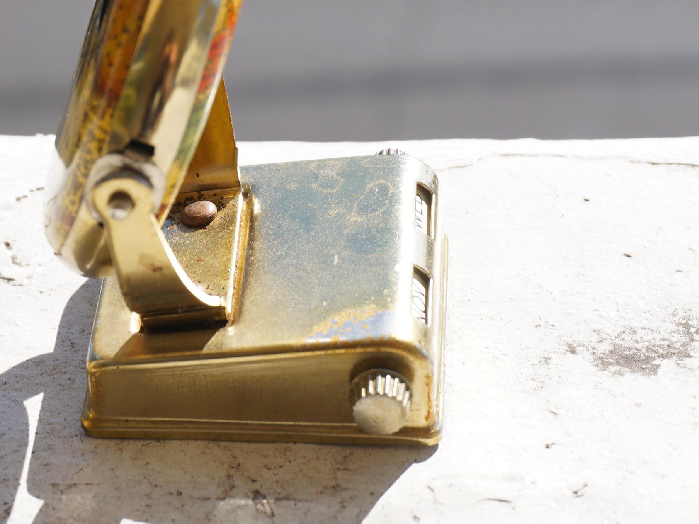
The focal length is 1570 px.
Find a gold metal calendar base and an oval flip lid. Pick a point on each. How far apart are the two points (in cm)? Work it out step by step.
Gold metal calendar base: at (287, 313), depth ≈ 23.3 cm
Oval flip lid: at (156, 38), depth ≈ 20.1 cm
Gap across the image ≈ 4.3 cm
Depth gap = 23.3 - 20.1 = 3.2 cm
Total distance = √(gap across the image² + depth gap²) = √(4.3² + 3.2²) = 5.4 cm
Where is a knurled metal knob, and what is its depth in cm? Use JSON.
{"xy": [380, 402], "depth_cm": 22.3}
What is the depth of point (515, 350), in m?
0.25
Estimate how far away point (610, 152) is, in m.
0.29
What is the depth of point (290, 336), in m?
0.23
